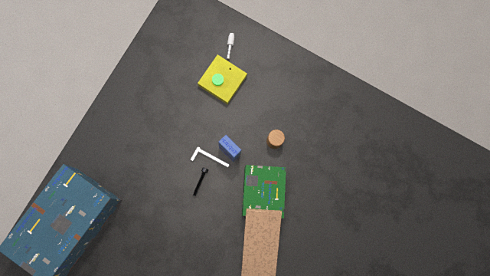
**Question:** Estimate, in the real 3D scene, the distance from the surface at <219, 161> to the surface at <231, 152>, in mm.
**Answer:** 74

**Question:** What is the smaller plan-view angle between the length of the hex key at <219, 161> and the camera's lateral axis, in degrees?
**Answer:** 28

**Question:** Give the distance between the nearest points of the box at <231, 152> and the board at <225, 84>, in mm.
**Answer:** 72

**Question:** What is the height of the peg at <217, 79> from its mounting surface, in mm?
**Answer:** 9

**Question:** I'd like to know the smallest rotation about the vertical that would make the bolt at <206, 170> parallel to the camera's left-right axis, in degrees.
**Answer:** 68

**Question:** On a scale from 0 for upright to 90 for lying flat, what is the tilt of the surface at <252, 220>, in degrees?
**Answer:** 65

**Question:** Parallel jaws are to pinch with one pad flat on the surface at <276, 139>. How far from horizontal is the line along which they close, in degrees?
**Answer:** 90

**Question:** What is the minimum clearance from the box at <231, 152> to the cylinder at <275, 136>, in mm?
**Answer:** 57

